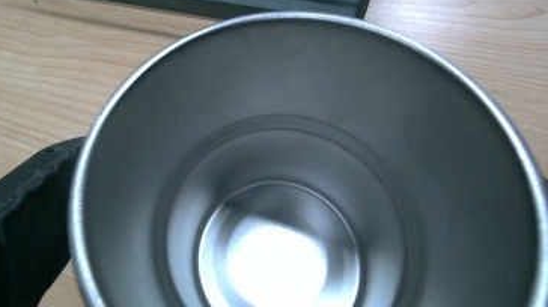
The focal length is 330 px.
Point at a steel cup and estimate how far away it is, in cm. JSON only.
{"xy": [301, 194], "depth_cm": 12.9}
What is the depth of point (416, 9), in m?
0.193
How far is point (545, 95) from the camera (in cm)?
15.2
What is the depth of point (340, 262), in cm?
11.9
